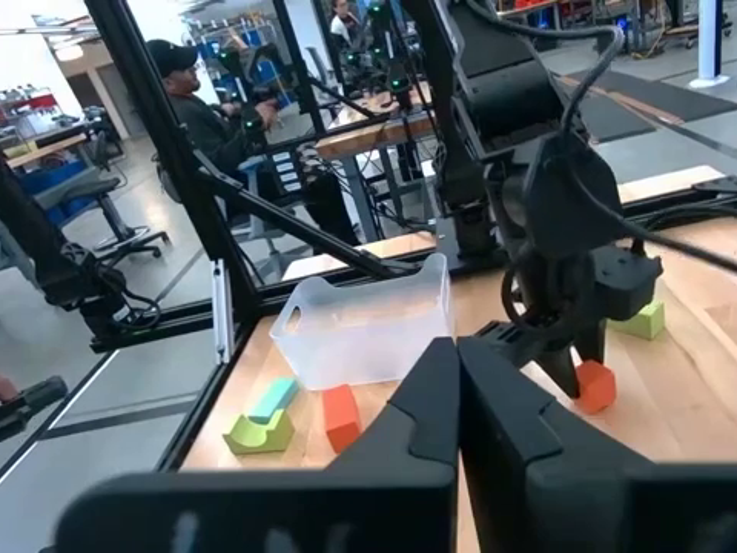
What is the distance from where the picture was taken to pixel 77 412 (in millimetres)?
2341

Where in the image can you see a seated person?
[198, 129]

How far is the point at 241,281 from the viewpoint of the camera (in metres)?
0.750

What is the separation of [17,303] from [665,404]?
4.606m

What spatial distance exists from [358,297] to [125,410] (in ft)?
6.436

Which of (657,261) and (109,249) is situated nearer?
(657,261)

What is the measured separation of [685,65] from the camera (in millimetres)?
4727

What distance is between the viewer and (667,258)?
0.581m

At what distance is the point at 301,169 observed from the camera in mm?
2033

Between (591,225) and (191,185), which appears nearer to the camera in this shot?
(591,225)

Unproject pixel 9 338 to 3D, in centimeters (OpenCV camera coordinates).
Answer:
(-228.9, 39.9, 338.1)

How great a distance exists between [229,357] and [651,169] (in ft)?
10.000

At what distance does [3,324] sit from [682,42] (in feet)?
23.249

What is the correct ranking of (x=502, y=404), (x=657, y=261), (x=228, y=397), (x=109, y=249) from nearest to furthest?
(x=502, y=404), (x=657, y=261), (x=228, y=397), (x=109, y=249)

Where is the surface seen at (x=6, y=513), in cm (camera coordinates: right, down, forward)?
(-126.9, 83.8, 186.5)

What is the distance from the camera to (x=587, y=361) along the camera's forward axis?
16.77 inches

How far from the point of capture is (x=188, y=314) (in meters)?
0.822

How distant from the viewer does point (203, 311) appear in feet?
2.668
